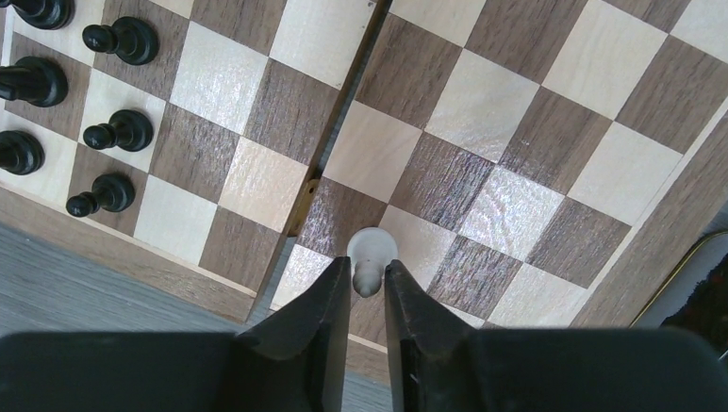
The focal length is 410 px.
- Estimate the distance between the camera and point (78, 390). Report lengths in m. Return JSON.
- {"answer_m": 0.031}
- Find the distance between the cream-white pawn near (372, 248) and the camera. Report lengths in m. Return JSON.
- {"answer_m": 0.154}
- I'm trying to figure out if the board near (582, 62) or point (106, 114) is closer to the camera. Which? Return JSON.
- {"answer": "board near (582, 62)"}
- The board near (582, 62) from the cream-white pawn near (372, 248), distance? Report lengths in m. Return JSON.
- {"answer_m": 0.097}
- Which of the two, point (264, 288) or point (9, 348), is further from the camera? Return JSON.
- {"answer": "point (264, 288)"}
